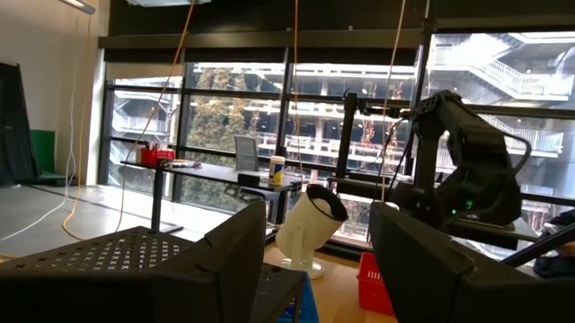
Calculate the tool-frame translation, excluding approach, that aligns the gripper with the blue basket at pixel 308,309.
Right 16 millimeters and down 283 millimeters.

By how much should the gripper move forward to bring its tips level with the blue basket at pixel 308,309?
224 millimeters.

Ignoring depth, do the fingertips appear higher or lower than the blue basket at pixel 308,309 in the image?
Higher.

